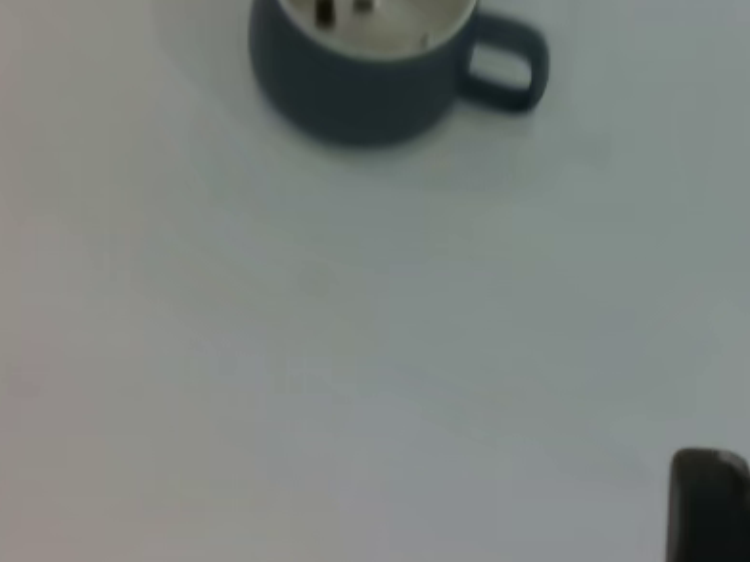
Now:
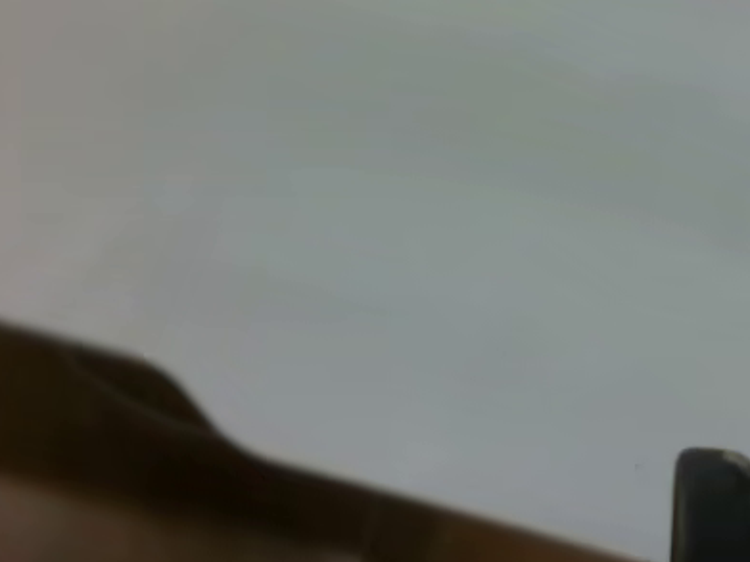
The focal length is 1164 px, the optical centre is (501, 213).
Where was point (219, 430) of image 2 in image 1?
out of view
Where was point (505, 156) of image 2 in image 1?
[252, 560]
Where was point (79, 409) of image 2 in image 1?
out of view
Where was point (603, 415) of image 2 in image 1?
out of view
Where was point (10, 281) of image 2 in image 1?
out of view
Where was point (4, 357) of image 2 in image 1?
out of view
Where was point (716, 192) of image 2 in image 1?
out of view
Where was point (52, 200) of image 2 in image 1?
out of view
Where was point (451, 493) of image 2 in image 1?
out of view
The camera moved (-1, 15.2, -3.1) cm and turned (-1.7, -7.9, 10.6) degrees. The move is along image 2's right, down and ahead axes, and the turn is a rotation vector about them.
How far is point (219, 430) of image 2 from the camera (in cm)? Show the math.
In image 1: out of view, so can't triangulate
Depth ~ 44.7 cm
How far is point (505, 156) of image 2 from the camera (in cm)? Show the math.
In image 1: (252, 560)
Lens distortion: small
Corrected for the turn = (252, 560) rotated by (1.7, 7.9, -10.6) degrees = (479, 542)
Parallax in y = 542 - 156 = 386 px
Pixels from centre = 542 - 213 = 329 px
Depth = (focal length * move down - pixels from centre * move ahead) / parallax = (1164 * 15.2 - 329 * (-3.1)) / 386 = (17692.8 - (-1019.9)) / 386 = 18712.7 / 386 = 48.5 cm
